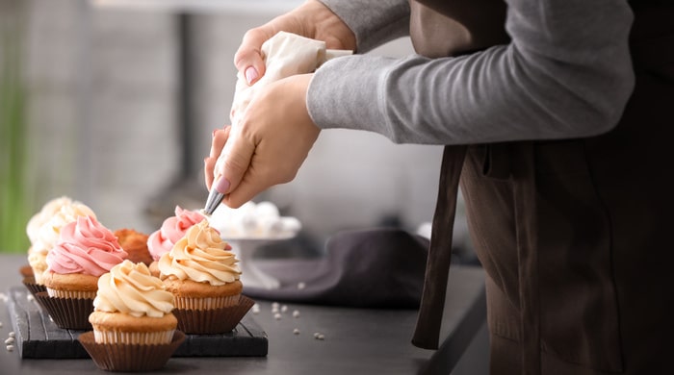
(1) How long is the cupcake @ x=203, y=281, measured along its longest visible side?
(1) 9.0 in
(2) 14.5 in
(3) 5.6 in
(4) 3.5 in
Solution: (4) 3.5 in
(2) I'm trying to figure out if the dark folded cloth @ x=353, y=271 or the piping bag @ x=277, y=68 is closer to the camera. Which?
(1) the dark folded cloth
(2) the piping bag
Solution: (2) the piping bag
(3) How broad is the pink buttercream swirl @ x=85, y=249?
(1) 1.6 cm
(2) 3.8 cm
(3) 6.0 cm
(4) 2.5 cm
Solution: (3) 6.0 cm
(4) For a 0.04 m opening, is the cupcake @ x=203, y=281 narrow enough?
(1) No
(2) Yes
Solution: (1) No
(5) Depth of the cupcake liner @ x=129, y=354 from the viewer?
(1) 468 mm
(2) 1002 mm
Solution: (2) 1002 mm
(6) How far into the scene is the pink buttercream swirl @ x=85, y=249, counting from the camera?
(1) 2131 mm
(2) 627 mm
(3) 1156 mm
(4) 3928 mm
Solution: (3) 1156 mm
